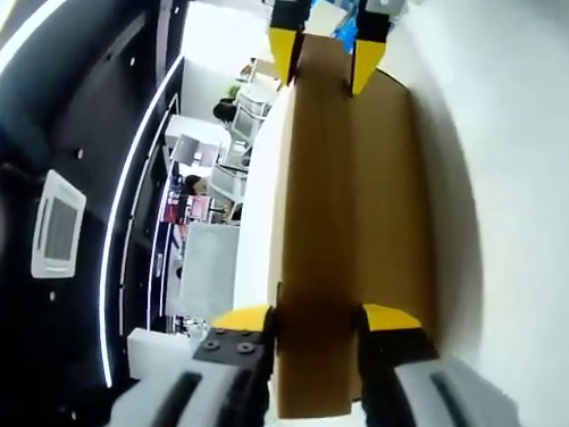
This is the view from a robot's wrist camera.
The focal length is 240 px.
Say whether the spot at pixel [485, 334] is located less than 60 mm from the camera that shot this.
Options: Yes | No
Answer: No
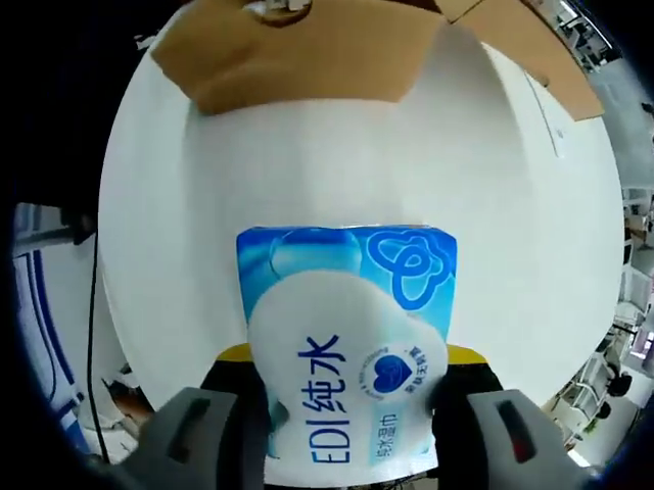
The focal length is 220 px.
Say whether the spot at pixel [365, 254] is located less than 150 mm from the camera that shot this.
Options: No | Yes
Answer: Yes
